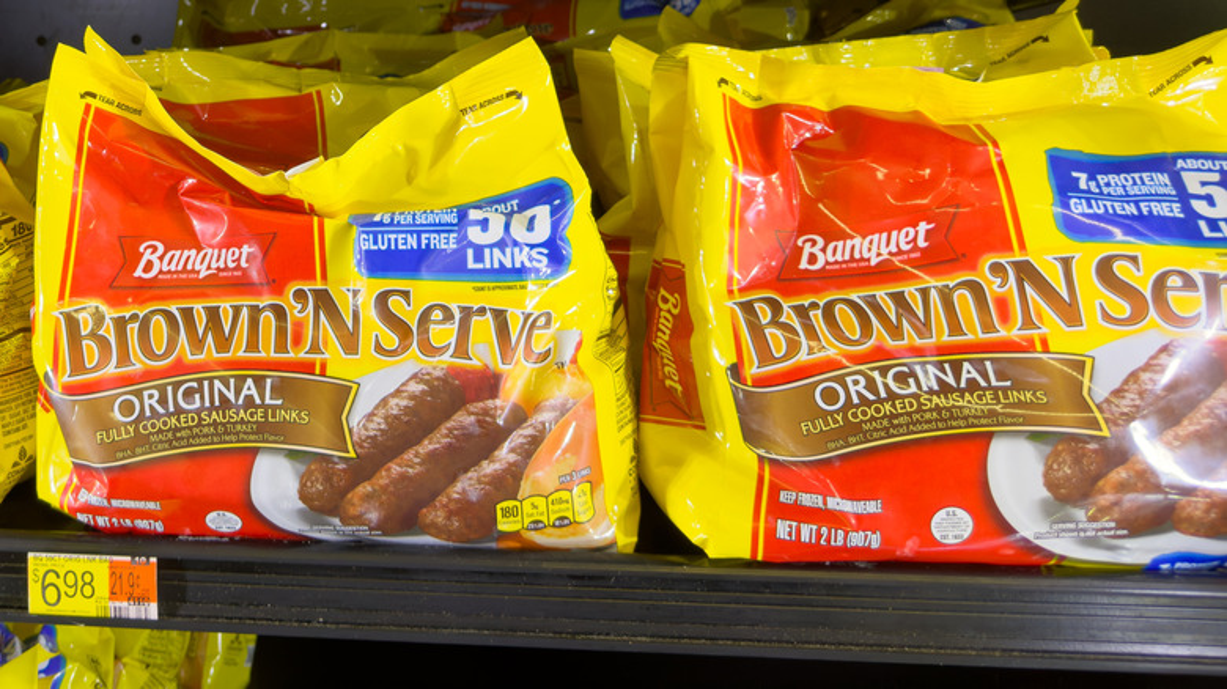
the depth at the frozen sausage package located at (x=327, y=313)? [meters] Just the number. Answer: 0.546
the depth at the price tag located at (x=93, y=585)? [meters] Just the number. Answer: 0.532
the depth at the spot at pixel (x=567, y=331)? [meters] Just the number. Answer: 0.549
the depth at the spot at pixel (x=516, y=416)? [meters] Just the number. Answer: 0.544
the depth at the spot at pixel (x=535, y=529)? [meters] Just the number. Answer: 0.541
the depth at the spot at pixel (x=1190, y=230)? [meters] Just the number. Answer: 0.522
